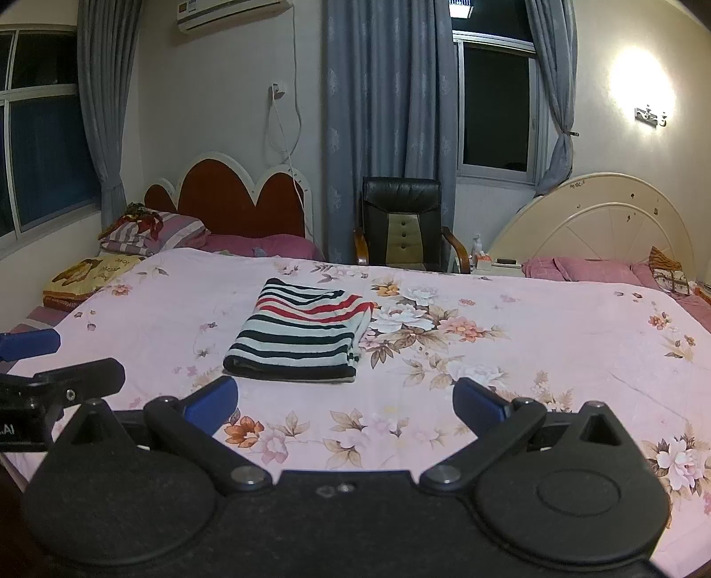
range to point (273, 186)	204.9 cm.
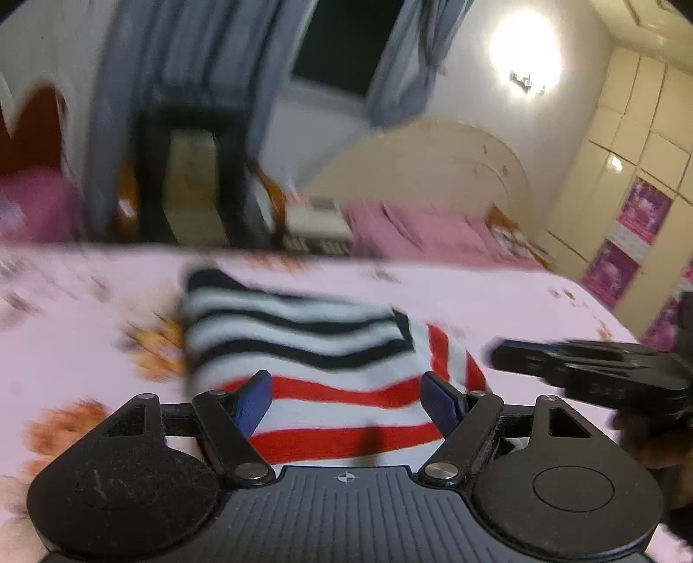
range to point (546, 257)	247.0 cm.
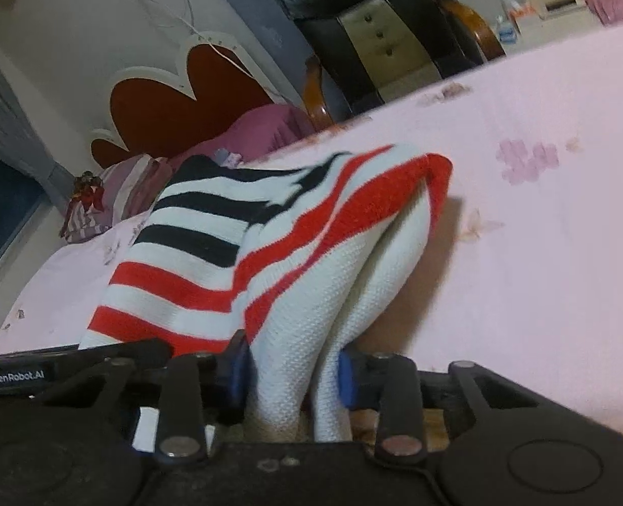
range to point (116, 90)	177.9 cm.
